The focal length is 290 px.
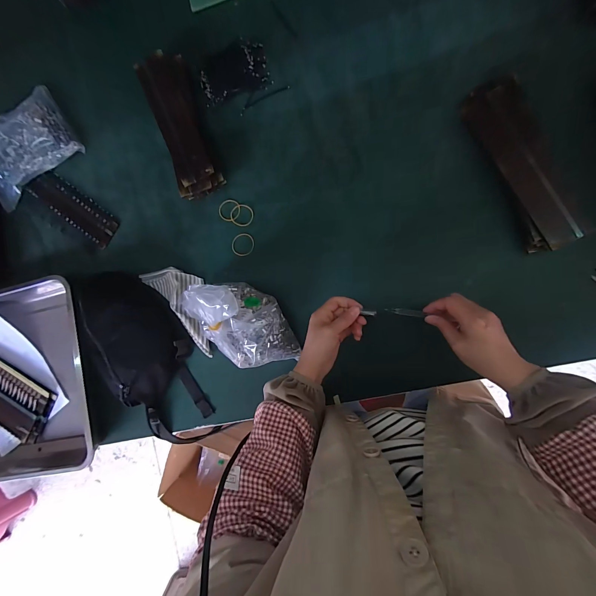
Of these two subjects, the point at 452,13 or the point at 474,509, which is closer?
the point at 474,509

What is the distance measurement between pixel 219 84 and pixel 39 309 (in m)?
0.627

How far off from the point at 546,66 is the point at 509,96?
119 millimetres

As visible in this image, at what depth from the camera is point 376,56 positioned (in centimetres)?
52.8

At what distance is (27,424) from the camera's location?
2.016 feet

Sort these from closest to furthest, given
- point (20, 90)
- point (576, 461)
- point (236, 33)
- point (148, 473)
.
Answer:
point (576, 461) → point (236, 33) → point (20, 90) → point (148, 473)

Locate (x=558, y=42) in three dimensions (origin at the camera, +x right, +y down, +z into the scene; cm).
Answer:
(42.9, -42.1, 48.6)

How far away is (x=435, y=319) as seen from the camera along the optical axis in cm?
40.9

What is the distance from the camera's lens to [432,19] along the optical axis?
1.700 ft

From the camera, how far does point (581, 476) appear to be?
289 mm

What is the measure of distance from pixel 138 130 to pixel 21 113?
0.272 metres

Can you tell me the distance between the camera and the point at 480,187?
1.558 ft

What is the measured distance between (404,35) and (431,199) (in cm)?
30.4

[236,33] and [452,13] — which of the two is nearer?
[452,13]

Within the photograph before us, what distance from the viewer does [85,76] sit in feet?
2.026

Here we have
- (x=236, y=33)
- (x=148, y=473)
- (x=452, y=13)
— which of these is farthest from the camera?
(x=148, y=473)

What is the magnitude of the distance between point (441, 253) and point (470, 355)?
7.71 inches

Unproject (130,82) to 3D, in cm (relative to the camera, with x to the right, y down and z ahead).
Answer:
(-34.6, -44.4, 60.7)

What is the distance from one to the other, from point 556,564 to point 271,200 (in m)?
0.559

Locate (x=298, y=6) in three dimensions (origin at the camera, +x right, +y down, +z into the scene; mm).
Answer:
(0, -547, 553)

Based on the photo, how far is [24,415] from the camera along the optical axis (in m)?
0.619

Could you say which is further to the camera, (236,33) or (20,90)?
(20,90)

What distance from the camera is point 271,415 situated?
0.386m
